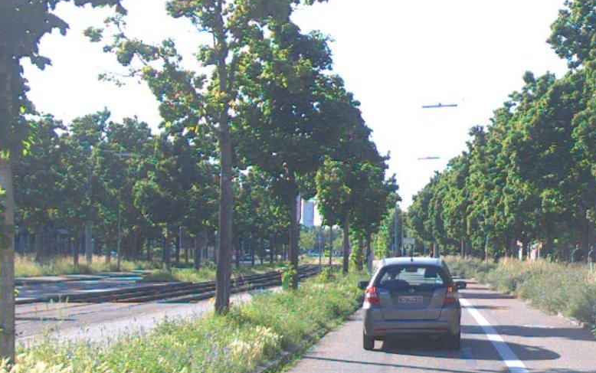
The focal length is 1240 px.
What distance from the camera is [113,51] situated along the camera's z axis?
20627mm

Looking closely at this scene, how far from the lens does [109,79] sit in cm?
2108

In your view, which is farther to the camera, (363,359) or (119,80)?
(119,80)

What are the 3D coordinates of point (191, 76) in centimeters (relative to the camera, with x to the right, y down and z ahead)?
(-171, -170, 2077)

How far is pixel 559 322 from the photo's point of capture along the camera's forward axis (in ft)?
90.7

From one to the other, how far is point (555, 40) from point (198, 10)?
47573mm

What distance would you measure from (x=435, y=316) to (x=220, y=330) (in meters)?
3.86

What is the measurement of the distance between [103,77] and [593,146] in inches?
1480

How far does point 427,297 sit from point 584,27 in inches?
1876

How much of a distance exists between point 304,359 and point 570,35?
162ft

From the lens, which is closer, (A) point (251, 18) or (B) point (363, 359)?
(B) point (363, 359)

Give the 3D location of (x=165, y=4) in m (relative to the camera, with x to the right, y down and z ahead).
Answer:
(-2.08, -2.74, 20.40)

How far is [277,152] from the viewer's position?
3216 centimetres

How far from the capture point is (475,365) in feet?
57.5

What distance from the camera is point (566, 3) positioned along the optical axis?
68.0m

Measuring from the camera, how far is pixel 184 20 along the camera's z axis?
20.6 meters

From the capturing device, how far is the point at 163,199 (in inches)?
2788

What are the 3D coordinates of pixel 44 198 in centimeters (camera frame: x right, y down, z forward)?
(-1616, 84, 8306)

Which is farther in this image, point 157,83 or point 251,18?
point 251,18

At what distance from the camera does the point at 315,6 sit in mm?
20843

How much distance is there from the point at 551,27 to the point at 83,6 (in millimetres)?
58206
